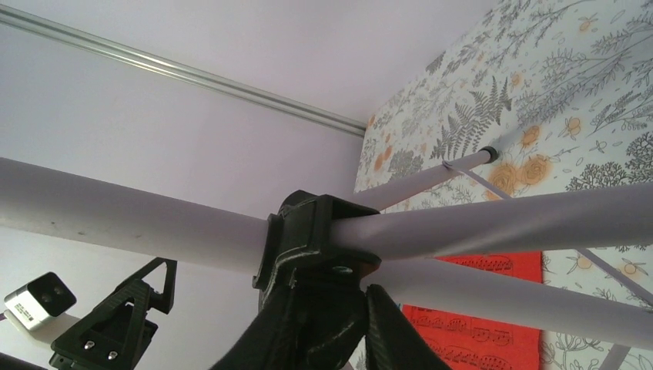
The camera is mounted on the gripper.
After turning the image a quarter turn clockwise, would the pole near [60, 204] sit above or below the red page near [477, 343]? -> above
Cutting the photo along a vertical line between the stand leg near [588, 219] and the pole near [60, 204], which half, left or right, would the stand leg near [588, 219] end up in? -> right
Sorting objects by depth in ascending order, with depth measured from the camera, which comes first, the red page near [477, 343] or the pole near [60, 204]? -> the pole
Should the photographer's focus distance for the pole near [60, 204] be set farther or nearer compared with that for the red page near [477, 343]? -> nearer
